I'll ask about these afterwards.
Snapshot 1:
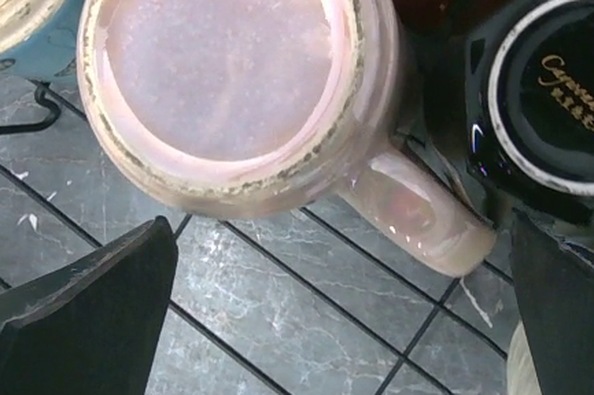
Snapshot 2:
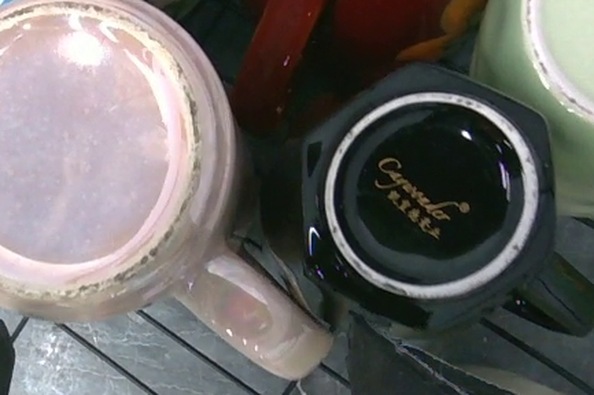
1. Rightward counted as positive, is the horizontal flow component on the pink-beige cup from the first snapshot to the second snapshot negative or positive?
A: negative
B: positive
A
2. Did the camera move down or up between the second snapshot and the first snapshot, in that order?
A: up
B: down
B
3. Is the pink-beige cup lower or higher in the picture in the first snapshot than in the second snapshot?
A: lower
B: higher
B
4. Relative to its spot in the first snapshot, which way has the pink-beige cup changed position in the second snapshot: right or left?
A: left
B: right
A
